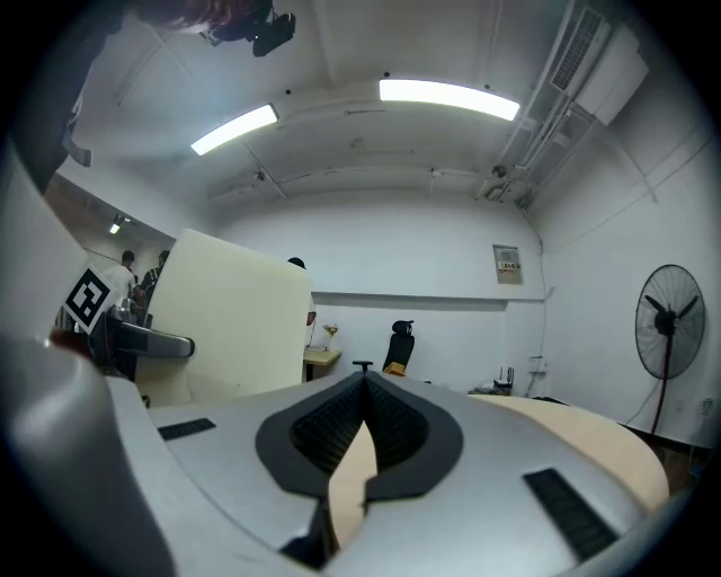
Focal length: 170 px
camera-to-point [479, 293] distance (cm) = 182
point [340, 340] distance from lens (cm) = 202
distance camera to point [488, 153] (cm) = 150
farther object (point [372, 148] | point [364, 205]) = point [364, 205]
depth to point [499, 313] (cm) = 182
sensor-to-point [366, 228] distance (cm) = 215
